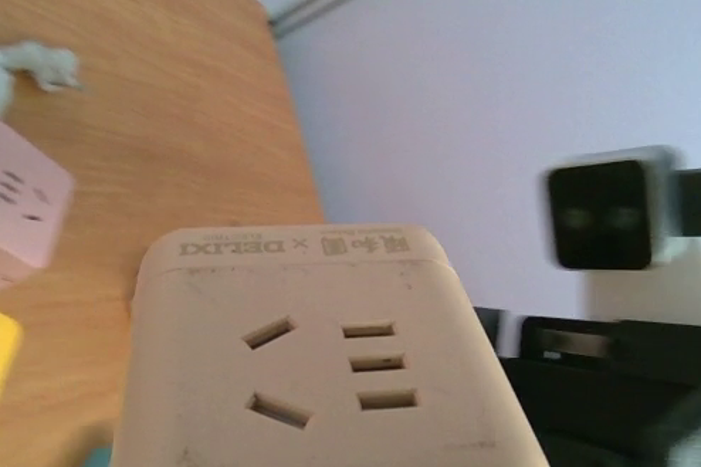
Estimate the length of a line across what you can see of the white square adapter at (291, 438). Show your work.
Physical size ≈ 5.4 cm
Edge pixels: (115, 438), (534, 438)
Size in pixels = 534 − 115 = 419 px
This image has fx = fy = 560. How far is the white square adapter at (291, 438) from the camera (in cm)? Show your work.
Distance = focal length × physical size ÷ size in pixels = 560 × 5.4 ÷ 419 = 7.2 cm
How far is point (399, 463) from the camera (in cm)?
6.8
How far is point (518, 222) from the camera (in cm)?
70.8
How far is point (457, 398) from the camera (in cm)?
7.5
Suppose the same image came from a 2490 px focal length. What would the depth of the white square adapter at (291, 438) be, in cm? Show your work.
Distance = focal length × physical size ÷ size in pixels = 2490 × 5.4 ÷ 419 = 32.1 cm
